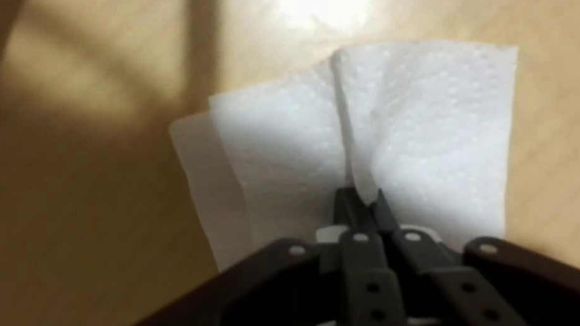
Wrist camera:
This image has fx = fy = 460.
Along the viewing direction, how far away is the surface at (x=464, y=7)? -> 172 mm.
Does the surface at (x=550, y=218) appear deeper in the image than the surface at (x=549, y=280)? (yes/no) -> Yes.
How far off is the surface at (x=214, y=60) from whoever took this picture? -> 176 mm.
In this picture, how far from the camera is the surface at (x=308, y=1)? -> 174 mm.
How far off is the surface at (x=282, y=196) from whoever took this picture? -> 170 mm.
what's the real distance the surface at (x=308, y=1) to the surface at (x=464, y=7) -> 57 mm.
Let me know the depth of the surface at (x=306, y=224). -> 172 mm.
